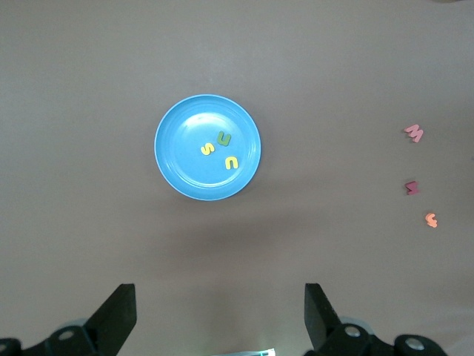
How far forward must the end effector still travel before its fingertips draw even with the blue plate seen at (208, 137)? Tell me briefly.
Around 394 millimetres forward.
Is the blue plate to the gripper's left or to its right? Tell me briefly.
Left, that's it.
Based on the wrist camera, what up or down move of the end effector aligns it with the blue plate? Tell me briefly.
Just 111 millimetres up.
